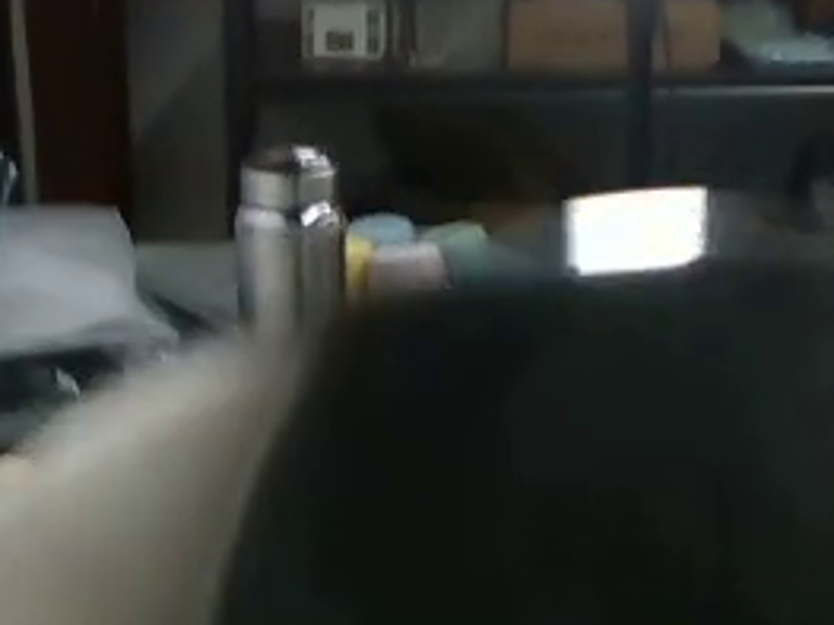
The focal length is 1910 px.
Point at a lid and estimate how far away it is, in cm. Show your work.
Pixel: (280, 176)
Edges: (242, 179), (334, 179)
Size in the image = 334 − 242 = 92 px
Physical size ≈ 8.8 cm
Depth = focal length × physical size / size in the image = 1910 × 8.8 / 92 = 182.7 cm
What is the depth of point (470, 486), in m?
0.144
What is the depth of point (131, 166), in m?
3.496
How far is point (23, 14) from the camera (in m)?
3.162
